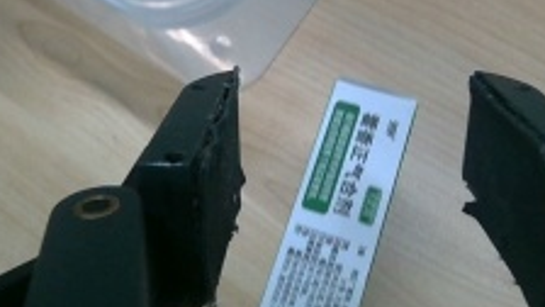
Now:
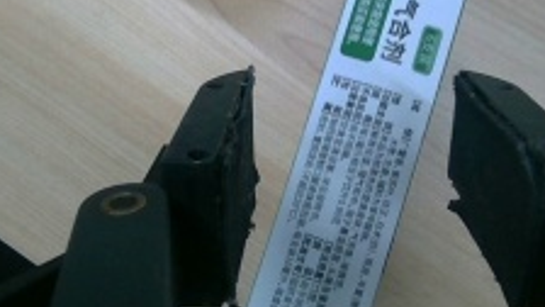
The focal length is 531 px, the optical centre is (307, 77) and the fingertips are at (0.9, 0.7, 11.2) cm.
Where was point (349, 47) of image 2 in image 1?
[308, 202]
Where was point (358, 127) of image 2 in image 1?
[315, 269]
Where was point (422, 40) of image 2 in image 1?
[366, 197]
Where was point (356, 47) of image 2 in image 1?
[314, 202]
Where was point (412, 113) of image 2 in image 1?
[358, 257]
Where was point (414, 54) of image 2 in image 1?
[360, 209]
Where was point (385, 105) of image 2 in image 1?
[336, 251]
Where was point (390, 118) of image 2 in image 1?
[340, 261]
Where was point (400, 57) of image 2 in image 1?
[348, 211]
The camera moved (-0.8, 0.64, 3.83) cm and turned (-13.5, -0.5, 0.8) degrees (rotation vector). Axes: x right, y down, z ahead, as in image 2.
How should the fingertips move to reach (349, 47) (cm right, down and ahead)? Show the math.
In image 1: (308, 202)
Lens distortion: small
With the camera's turn undone = (308, 202) rotated by (13.5, 0.5, -0.8) degrees = (313, 75)
Shift in x = 313 - 349 = -36 px
Pixels from centre = 313 - 307 = 6 px
Depth = (focal length * move right - pixels from centre * move ahead) / shift = (531 * (-0.8) - 6 * 3.83) / (-36) = (-424.8 - 22.98) / (-36) = -447.78 / (-36) = 12.4 cm
Right of the camera = (x - centre x) * depth / focal length = (349 - 307) * 12.4 / 531 = 1.0 cm
Down from the camera = (y - centre y) * depth / focal length = (47 - 77) * 12.4 / 531 = -0.7 cm
From the fingertips = (right, down, depth) - fingertips = (1.0, -0.7, 12.4) - (0.9, 0.7, 11.2) = (0.1, -1.4, 1.2) cm
Between the fingers? no
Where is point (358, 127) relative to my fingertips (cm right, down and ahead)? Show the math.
In image 1: (315, 269)
Lens distortion: small
With the camera's turn undone = (315, 269) rotated by (13.5, 0.5, -0.8) degrees = (321, 136)
Shift in x = 321 - 358 = -37 px
Pixels from centre = 321 - 307 = 14 px
Depth = (focal length * move right - pixels from centre * move ahead) / shift = (531 * (-0.8) - 14 * 3.83) / (-37) = (-424.8 - 53.62) / (-37) = -478.42 / (-37) = 12.9 cm
Right of the camera = (x - centre x) * depth / focal length = (358 - 307) * 12.9 / 531 = 1.2 cm
Down from the camera = (y - centre y) * depth / focal length = (127 - 77) * 12.9 / 531 = 1.2 cm
From the fingertips = (right, down, depth) - fingertips = (1.2, 1.2, 12.9) - (0.9, 0.7, 11.2) = (0.3, 0.5, 1.7) cm
Between the fingers? maybe
